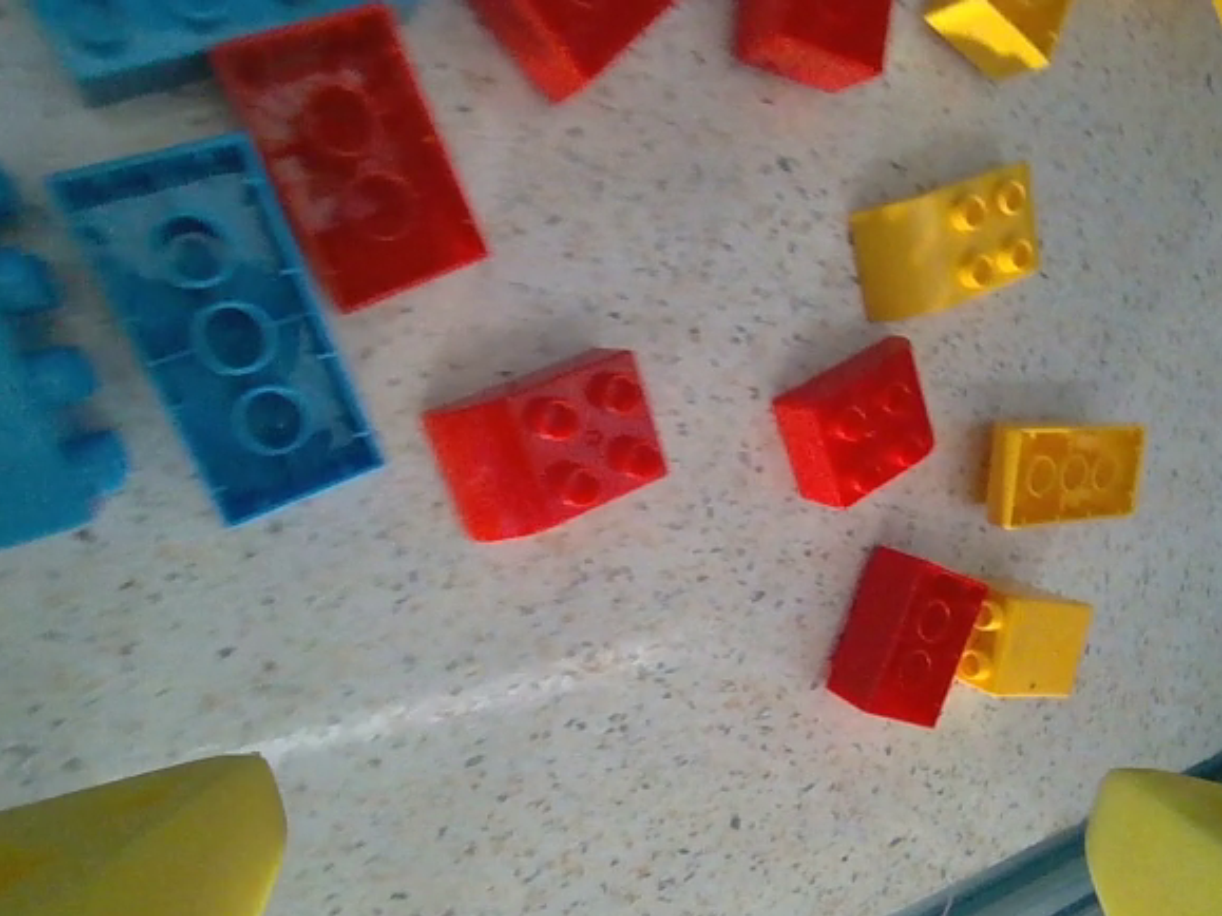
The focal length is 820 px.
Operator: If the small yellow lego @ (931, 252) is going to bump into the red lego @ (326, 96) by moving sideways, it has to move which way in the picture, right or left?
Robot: left
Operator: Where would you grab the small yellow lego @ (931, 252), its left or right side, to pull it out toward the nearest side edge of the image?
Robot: right
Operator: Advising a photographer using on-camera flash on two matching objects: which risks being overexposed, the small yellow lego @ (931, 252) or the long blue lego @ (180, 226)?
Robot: the long blue lego
